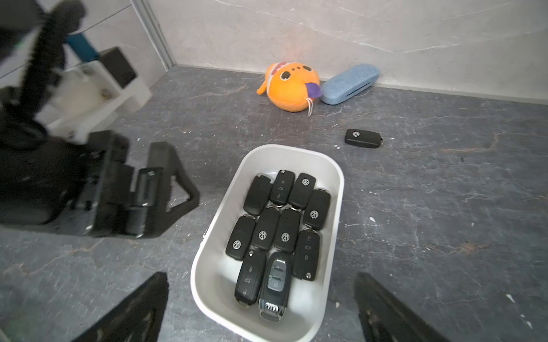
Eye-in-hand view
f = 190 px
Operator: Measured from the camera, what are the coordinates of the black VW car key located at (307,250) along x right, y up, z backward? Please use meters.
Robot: (0.064, -0.108, -0.280)
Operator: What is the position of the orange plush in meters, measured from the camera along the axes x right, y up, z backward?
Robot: (0.055, 0.166, -0.401)
